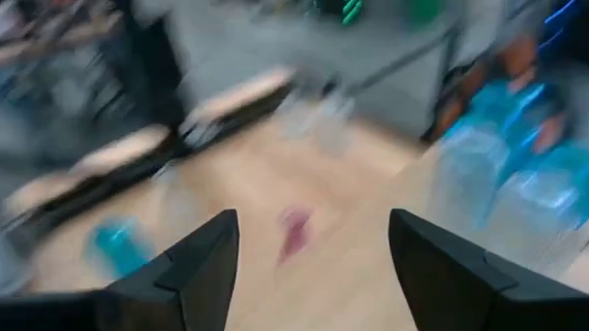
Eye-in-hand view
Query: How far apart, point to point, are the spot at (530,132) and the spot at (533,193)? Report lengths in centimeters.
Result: 12.7cm.
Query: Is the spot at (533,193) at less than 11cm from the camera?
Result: No.
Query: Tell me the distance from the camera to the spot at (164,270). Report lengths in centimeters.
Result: 6.8cm.
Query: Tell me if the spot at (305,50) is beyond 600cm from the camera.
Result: No.
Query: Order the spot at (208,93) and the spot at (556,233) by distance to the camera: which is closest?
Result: The spot at (556,233).
